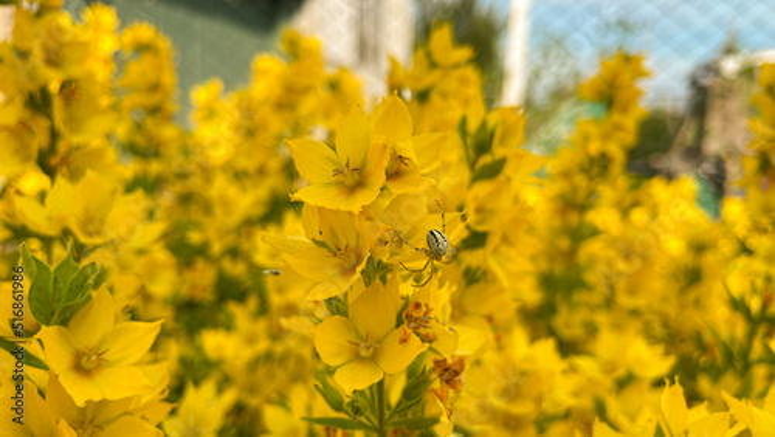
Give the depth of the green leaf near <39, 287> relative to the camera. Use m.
Looks like 0.21 metres.
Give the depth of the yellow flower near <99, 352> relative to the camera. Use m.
Looks like 0.22 metres.
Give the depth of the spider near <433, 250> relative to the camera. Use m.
Looks like 0.21 metres.
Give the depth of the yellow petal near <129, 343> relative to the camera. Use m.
Looks like 0.23 metres.
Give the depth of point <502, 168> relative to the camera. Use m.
Looks like 0.29 metres.
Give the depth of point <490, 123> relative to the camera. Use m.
Looks like 0.30 metres.
